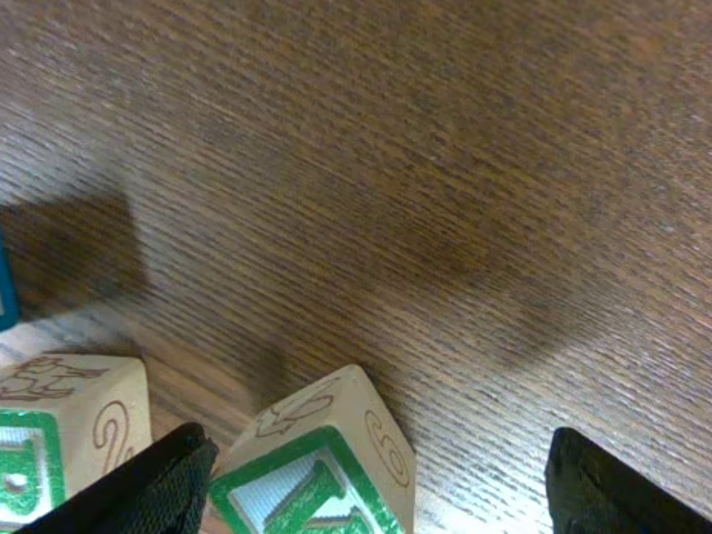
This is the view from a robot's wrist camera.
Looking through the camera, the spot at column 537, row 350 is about 113 mm away.
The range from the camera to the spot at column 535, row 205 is 108 mm.
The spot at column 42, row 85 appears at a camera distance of 120 mm.
